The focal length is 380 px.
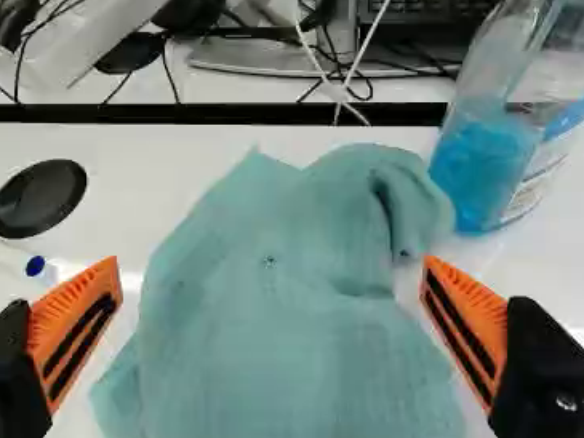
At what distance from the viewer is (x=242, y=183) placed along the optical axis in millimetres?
299

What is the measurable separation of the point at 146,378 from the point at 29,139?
0.958ft

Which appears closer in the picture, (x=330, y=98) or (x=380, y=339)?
(x=380, y=339)

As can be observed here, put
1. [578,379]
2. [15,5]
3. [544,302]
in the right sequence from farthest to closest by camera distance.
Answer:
[15,5], [544,302], [578,379]

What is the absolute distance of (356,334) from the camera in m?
0.207

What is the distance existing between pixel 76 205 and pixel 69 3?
0.926 feet

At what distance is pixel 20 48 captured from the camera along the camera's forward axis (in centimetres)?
36.4

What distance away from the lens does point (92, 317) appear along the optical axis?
6.14 inches

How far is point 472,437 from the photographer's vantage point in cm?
21.7

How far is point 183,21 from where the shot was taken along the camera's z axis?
16.71 inches

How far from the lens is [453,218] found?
0.255m

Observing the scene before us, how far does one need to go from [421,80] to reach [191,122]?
0.757 feet

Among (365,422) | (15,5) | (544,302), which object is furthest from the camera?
(15,5)

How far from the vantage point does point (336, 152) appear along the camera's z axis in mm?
253

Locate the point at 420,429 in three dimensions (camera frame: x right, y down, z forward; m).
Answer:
(0.061, 0.100, 0.197)

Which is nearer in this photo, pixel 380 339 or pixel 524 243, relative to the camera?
pixel 380 339

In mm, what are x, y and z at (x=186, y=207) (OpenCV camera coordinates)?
(-86, -10, 306)

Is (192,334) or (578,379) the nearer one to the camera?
(578,379)

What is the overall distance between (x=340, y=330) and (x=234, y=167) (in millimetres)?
171

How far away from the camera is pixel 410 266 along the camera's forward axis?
0.888ft

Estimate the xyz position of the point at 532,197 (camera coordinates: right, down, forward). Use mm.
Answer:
(150, -15, 250)

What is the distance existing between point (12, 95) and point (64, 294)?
37.7 cm

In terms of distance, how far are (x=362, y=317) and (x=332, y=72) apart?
0.813ft
